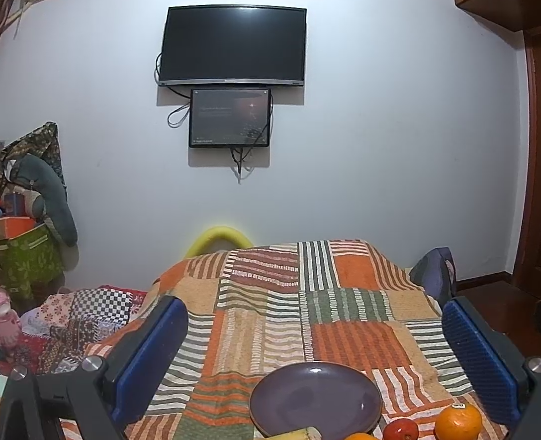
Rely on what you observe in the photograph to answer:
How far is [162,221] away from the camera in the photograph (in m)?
1.53

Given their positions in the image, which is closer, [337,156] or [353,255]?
[353,255]

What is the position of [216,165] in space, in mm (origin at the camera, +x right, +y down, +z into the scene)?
(-276, -271, 1502)

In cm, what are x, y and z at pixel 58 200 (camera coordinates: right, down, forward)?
(-113.4, -8.8, 133.3)

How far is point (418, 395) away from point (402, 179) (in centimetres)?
142.4

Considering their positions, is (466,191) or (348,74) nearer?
(348,74)

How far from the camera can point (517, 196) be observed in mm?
1717

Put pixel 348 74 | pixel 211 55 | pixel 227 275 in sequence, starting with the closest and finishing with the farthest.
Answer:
pixel 227 275 < pixel 211 55 < pixel 348 74

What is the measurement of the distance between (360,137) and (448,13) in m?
1.10

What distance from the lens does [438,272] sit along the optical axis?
1.48 m

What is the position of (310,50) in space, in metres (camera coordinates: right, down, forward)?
(0.183, -0.882, 1.408)

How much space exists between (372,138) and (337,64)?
0.44 metres

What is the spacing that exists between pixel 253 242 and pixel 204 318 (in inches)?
38.74

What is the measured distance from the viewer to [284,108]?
57.83 inches

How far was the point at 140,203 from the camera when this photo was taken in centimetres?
150.3

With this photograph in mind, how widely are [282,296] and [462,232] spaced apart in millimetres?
1595

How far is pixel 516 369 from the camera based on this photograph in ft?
0.19

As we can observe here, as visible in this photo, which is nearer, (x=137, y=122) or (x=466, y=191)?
(x=137, y=122)

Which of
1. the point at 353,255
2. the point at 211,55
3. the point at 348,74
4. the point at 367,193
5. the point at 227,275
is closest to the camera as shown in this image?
the point at 227,275

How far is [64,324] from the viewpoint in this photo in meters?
0.82

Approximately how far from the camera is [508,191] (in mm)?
1714

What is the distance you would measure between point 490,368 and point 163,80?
155.6 cm

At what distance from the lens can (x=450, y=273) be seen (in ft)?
4.83
